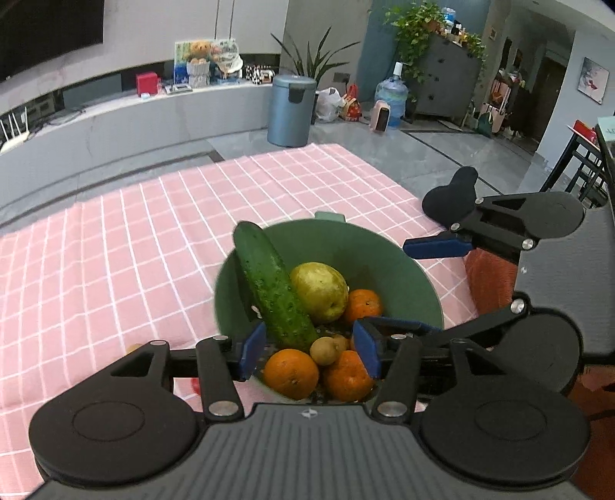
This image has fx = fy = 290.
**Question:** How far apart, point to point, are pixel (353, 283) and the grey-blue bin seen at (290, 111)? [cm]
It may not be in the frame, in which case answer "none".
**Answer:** ~135.8 centimeters.

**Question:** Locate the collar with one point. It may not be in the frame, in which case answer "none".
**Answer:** none

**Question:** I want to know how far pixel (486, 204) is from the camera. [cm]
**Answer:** ~16.6 centimeters.

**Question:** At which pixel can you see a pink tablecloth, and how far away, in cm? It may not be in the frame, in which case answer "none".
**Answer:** (135, 249), 33.2 centimeters

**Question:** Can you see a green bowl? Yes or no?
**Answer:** Yes.

